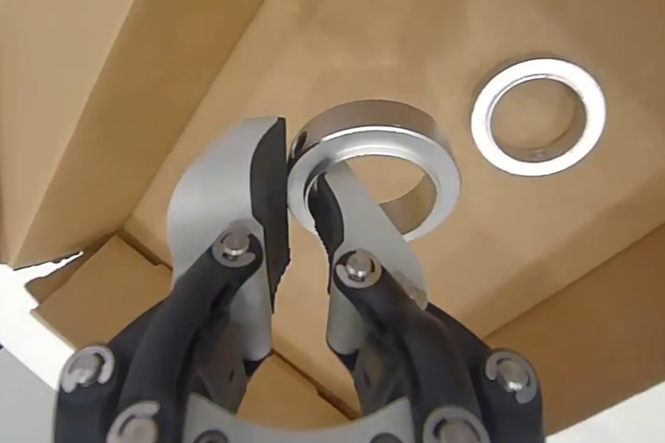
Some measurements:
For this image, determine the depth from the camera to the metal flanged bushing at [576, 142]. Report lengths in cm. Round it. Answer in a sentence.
The camera is 17 centimeters from the metal flanged bushing at [576, 142].
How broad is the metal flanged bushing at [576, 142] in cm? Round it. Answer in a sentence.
It measures about 5 centimeters.
